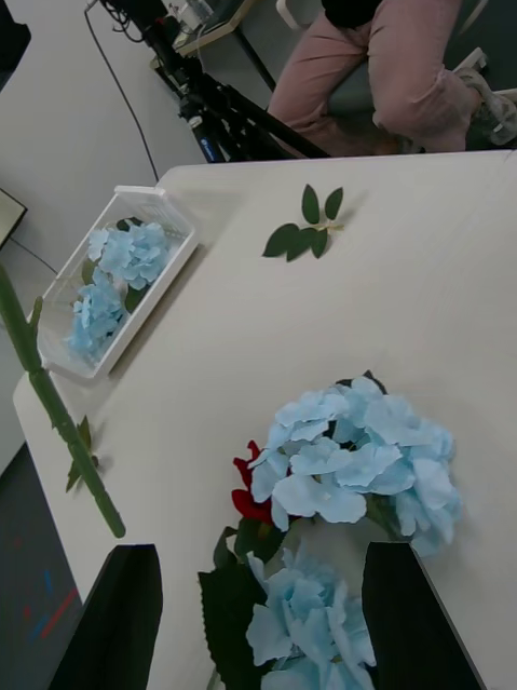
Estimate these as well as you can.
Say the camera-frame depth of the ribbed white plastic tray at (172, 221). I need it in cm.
80.9cm
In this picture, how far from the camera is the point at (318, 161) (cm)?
68.5cm
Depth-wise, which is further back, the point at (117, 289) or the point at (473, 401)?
the point at (117, 289)
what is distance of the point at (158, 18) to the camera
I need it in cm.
86.3cm
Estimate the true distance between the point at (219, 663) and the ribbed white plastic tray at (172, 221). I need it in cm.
71.2cm
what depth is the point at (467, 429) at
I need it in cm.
35.4cm
